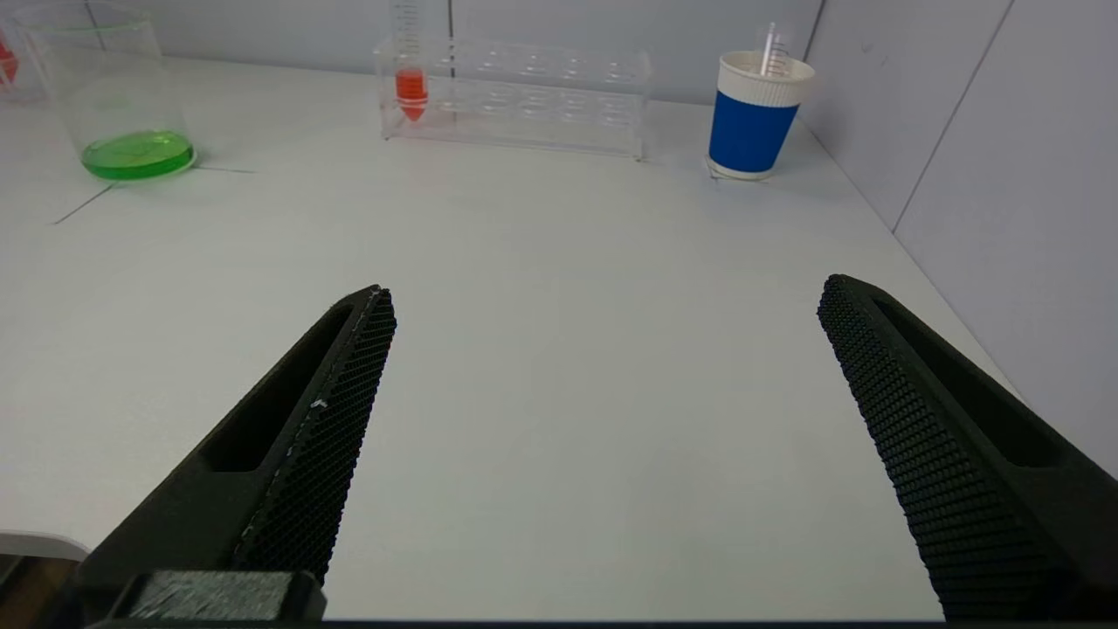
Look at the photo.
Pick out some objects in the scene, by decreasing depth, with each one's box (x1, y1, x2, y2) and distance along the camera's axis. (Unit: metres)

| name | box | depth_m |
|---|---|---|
| clear test tube rack | [375, 39, 652, 160] | 0.610 |
| clear centrifuge tube | [392, 0, 428, 121] | 0.494 |
| blue paper cup | [707, 51, 815, 180] | 0.457 |
| clear plastic beaker | [12, 0, 196, 180] | 0.374 |

